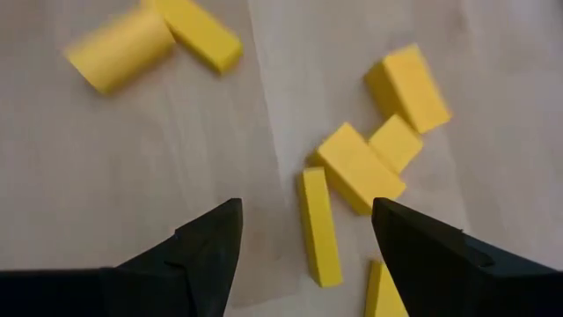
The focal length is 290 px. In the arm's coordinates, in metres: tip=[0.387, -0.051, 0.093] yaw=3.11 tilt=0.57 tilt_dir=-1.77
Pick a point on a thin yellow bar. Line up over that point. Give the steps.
Thin yellow bar: at (318, 224)
Going straight down, the gripper lands at: (282, 213)
Offset right in the image ≈ 0.021 m
Offset up in the image ≈ -0.006 m
Image right, in the arm's axes = (cos(yaw), sin(yaw)) = (cos(3.11), sin(3.11)) = (-1.000, 0.032)
Image up, in the arm's axes = (-sin(yaw), cos(yaw)) = (-0.032, -1.000)
Move = offset right × image right + offset up × image up = 0.021 × (-1.000, 0.032) + (-0.006) × (-0.032, -1.000) = (-0.021, 0.007) m
New position = tip + move = (0.387, -0.051) + (-0.021, 0.007) = (0.366, -0.044) m
Length of the move = √((-0.021)² + 0.007²) = 0.022 m
Lined up already (within 0.02 m)? 0.022 ≥ 0.02, so no
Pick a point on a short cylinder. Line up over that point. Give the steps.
Short cylinder: at (119, 47)
Going straight down, the gripper lands at: (282, 213)
Offset right in the image ≈ -0.108 m
Offset up in the image ≈ 0.102 m
Image right, in the arm's axes = (cos(yaw), sin(yaw)) = (cos(3.11), sin(3.11)) = (-1.000, 0.032)
Image up, in the arm's axes = (-sin(yaw), cos(yaw)) = (-0.032, -1.000)
Move = offset right × image right + offset up × image up = -0.108 × (-1.000, 0.032) + 0.102 × (-0.032, -1.000) = (0.105, -0.105) m
New position = tip + move = (0.387, -0.051) + (0.105, -0.105) = (0.492, -0.156) m
Length of the move = √(0.105² + (-0.105)²) = 0.148 m
Lined up already (within 0.02 m)? 0.148 ≥ 0.02, so no
